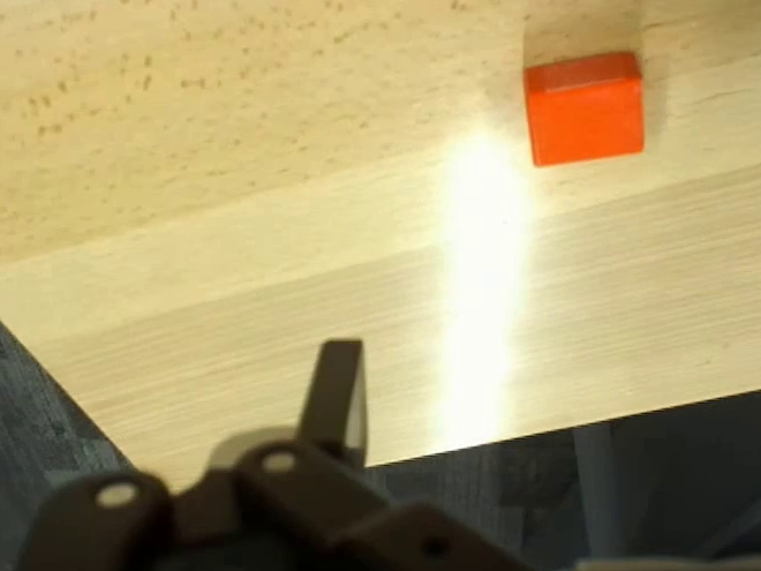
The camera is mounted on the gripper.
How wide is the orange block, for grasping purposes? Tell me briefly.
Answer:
About 0.037 m, judging by the image.
